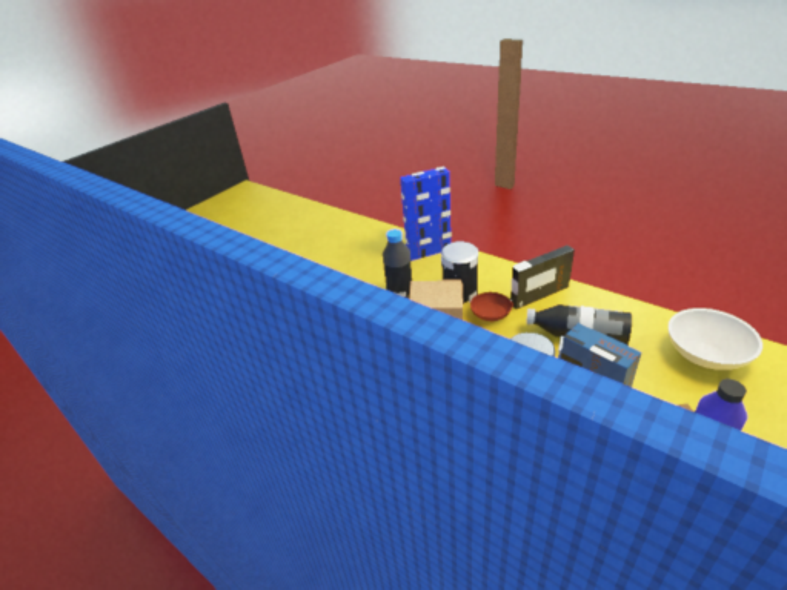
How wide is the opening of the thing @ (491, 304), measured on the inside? 8.0 centimetres
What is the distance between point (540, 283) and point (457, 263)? 17.5 centimetres
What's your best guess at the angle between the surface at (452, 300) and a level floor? 2°
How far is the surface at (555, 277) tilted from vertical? 0°
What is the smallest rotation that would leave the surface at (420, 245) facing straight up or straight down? 90°
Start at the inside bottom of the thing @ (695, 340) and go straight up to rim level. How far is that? 4.5 centimetres
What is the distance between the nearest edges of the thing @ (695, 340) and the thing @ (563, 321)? 6.0 centimetres
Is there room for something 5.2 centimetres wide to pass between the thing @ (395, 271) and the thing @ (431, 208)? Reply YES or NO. YES
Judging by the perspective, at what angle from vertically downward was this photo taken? 53°
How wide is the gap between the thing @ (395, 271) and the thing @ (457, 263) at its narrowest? 6.2 centimetres
